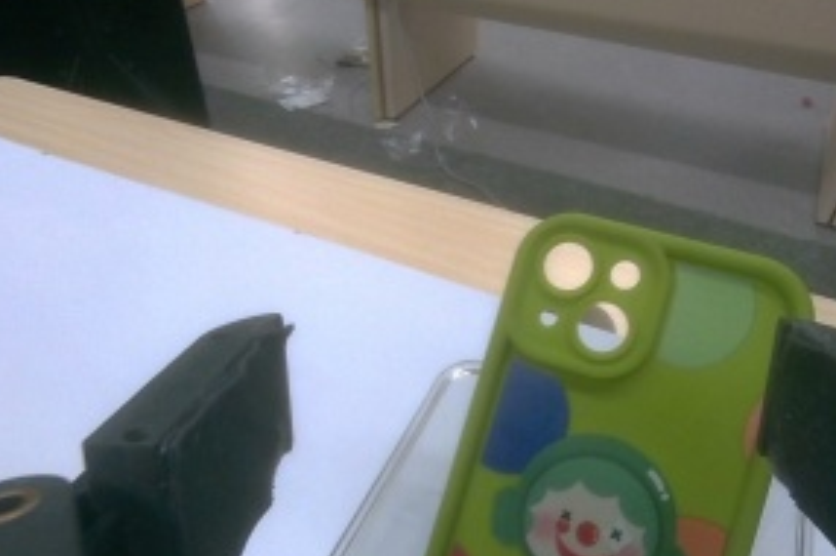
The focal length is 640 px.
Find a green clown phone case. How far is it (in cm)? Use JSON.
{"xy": [603, 504], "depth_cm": 16.7}
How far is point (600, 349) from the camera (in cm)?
17.7
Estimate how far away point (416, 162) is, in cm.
165.6
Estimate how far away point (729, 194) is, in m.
1.588
